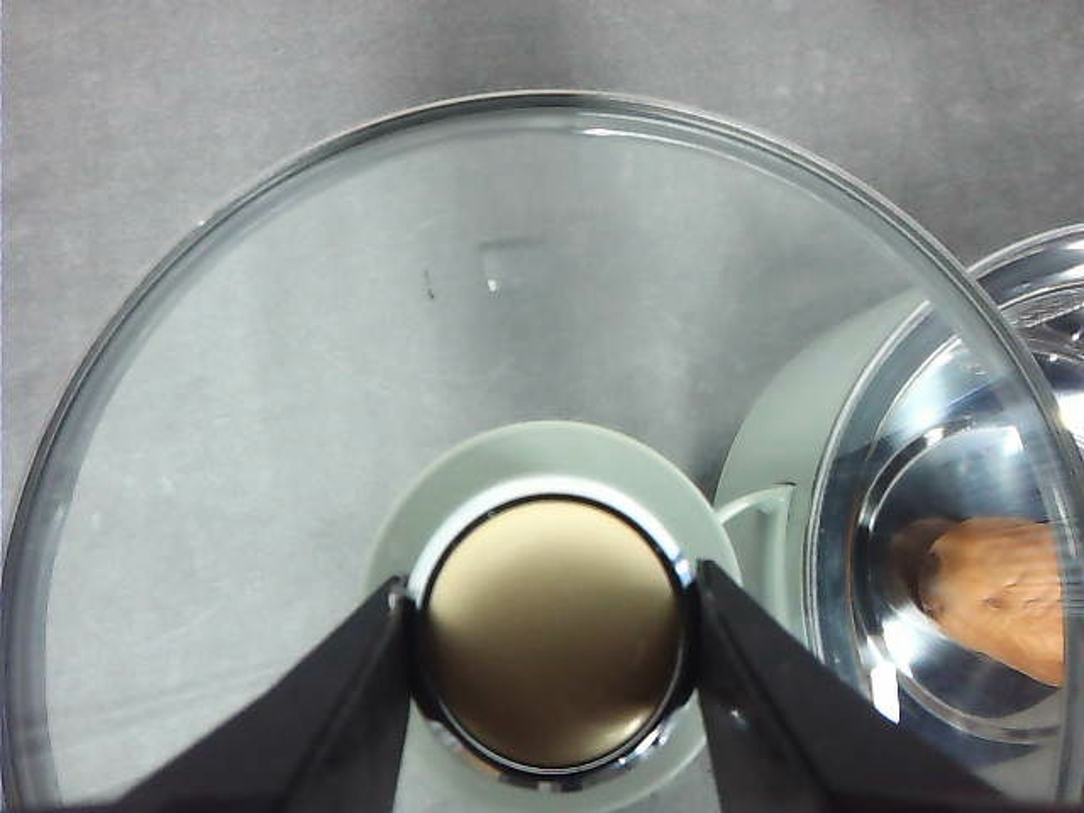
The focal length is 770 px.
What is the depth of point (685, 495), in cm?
12.3
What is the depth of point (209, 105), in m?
0.400
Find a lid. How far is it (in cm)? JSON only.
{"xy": [468, 266], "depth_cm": 39.0}
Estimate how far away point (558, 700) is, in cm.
10.8
